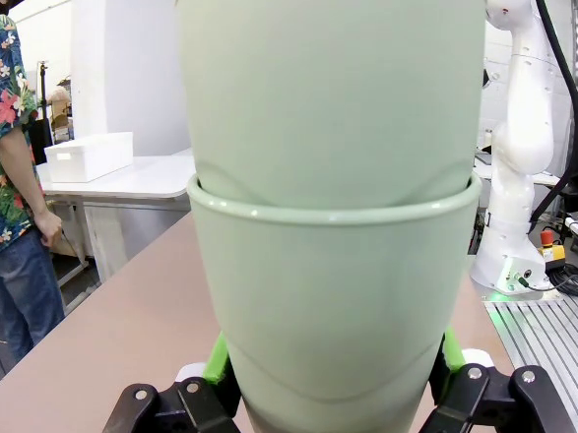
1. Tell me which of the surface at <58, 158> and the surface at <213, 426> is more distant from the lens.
The surface at <58, 158>.
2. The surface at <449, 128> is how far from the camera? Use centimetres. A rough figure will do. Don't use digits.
Seven centimetres.
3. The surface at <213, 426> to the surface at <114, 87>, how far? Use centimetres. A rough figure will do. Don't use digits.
Two hundred twelve centimetres.
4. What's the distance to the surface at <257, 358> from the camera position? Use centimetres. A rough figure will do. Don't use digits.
Nine centimetres.
